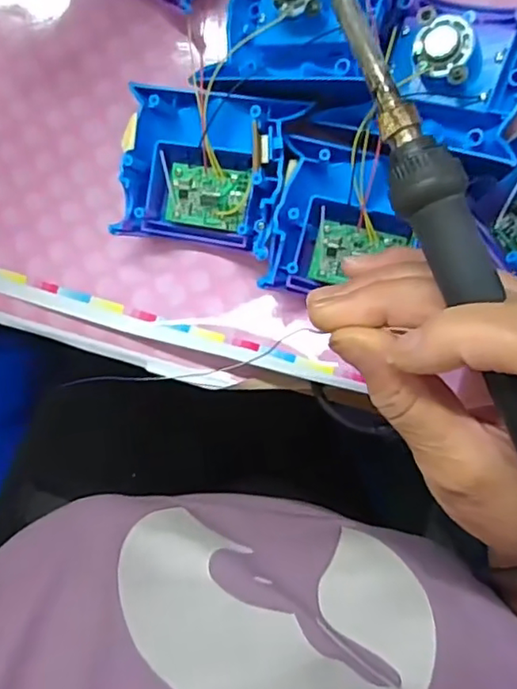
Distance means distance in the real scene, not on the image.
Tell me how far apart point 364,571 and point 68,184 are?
25.9 cm

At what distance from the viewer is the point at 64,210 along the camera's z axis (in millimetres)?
335

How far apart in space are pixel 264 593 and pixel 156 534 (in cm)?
5.6

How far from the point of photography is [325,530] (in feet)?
1.071

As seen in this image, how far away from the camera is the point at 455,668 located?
10.05 inches

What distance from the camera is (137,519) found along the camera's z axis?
0.951 ft

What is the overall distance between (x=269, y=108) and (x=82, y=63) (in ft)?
0.373

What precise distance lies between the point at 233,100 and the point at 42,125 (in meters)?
0.113

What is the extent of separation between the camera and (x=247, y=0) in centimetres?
30.7

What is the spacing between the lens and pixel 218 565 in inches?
11.16

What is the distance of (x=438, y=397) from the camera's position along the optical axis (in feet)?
0.662

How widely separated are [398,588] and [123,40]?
0.317 metres

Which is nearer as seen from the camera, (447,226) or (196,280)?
(447,226)

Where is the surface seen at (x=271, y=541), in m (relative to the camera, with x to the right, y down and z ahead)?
(0.006, 0.101, 0.314)

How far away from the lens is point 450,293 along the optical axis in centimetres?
18.9

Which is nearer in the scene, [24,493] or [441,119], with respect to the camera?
[441,119]

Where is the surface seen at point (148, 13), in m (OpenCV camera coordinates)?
(-0.060, -0.181, 0.324)

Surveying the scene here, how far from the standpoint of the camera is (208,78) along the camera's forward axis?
0.294 metres

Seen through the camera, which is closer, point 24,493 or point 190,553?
point 190,553

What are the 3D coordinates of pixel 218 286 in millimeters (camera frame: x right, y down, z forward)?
(-22, -32, 329)

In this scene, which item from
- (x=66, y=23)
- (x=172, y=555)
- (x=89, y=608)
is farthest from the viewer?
(x=66, y=23)

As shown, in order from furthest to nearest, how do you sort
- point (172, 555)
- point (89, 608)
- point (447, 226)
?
point (172, 555)
point (89, 608)
point (447, 226)

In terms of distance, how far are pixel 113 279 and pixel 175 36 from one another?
137 mm
